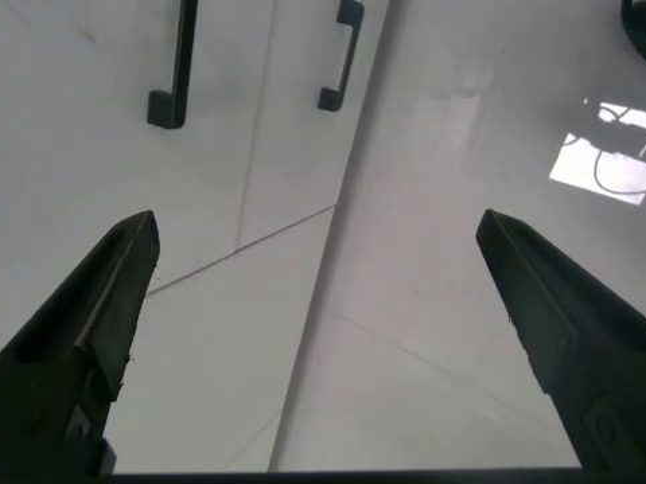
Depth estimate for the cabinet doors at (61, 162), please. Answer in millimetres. 244
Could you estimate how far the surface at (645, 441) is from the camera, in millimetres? 72
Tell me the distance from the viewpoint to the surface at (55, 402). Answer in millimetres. 65
